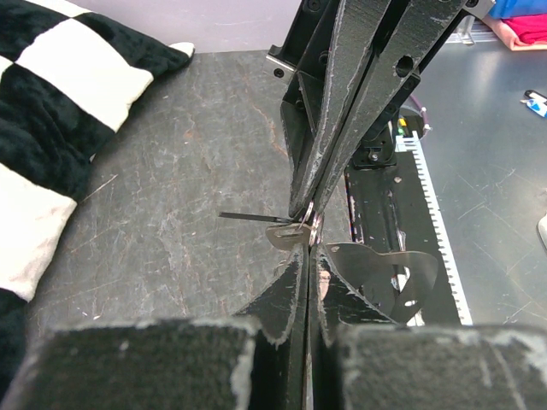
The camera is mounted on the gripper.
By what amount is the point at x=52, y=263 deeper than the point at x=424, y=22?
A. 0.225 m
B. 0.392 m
B
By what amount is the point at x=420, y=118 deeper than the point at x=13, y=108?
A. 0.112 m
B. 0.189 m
A
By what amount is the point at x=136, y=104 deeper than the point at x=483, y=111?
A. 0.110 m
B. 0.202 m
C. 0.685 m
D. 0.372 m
A
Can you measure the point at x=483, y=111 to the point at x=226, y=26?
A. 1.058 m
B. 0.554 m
B
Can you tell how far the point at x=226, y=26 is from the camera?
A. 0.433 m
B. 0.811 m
B
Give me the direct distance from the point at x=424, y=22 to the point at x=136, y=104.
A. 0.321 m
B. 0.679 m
B
